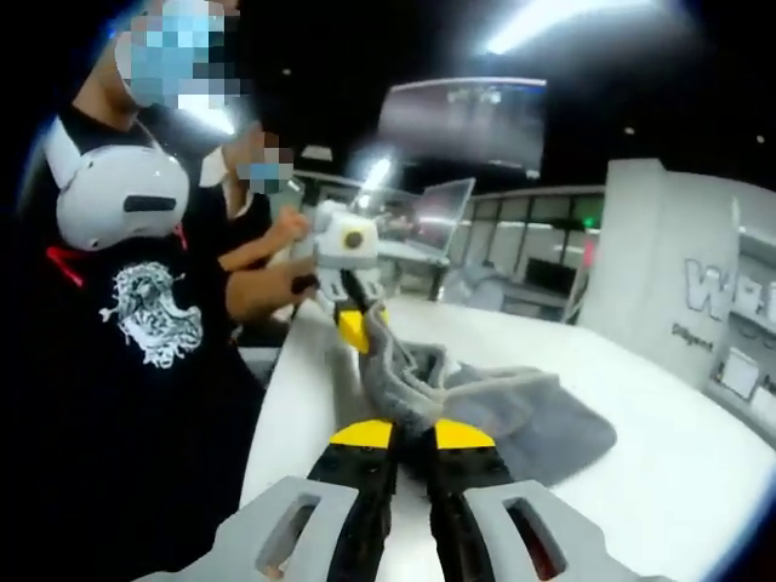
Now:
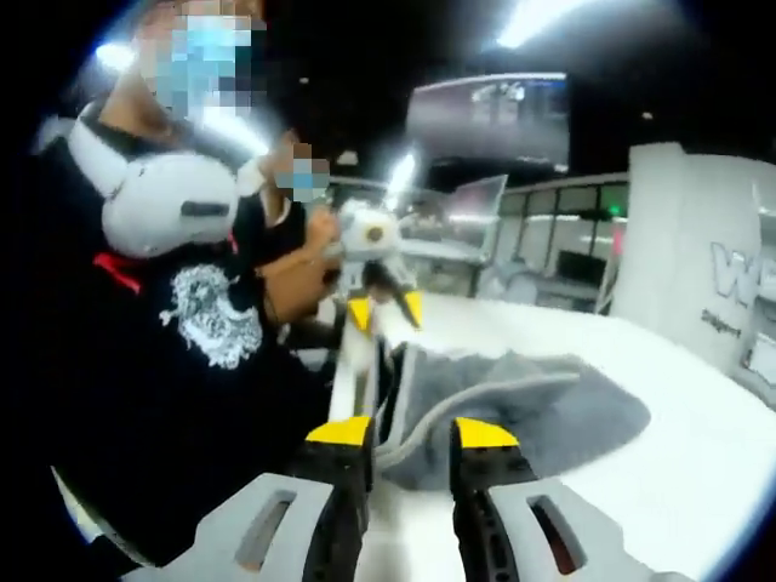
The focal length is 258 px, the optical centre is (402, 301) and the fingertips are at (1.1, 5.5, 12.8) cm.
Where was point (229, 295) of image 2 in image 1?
[173, 292]
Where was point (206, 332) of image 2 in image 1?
[146, 330]
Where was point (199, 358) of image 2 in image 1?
[136, 357]
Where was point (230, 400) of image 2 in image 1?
[164, 402]
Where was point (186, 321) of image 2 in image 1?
[125, 319]
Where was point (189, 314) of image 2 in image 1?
[130, 311]
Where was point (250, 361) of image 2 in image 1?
[185, 361]
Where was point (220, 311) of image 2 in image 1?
[162, 308]
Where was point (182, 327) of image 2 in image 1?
[122, 325]
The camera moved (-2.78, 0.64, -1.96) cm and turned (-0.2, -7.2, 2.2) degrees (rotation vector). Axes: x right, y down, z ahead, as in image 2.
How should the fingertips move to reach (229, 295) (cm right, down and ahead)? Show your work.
In image 1: (173, 292)
Lens distortion: too large to triangulate
Depth by eye: about 24.2 cm
Right of the camera: about -19.4 cm
Down from the camera: about -0.7 cm
From the fingertips = (right, down, depth) - fingertips = (-19.4, -0.7, 24.2) - (1.1, 5.5, 12.8) = (-20.5, -6.2, 11.4) cm
If I closed now, would that point be between the fingertips? no
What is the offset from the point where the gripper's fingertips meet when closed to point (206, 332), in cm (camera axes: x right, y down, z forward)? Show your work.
In image 1: (146, 330)
Lens distortion: too large to triangulate
Depth by eye: about 19.0 cm
Right of the camera: about -18.4 cm
Down from the camera: about 3.0 cm
From the fingertips = (right, down, depth) - fingertips = (-18.4, 3.0, 19.0) - (1.1, 5.5, 12.8) = (-19.5, -2.5, 6.2) cm
If I closed now, would that point be between the fingertips? no
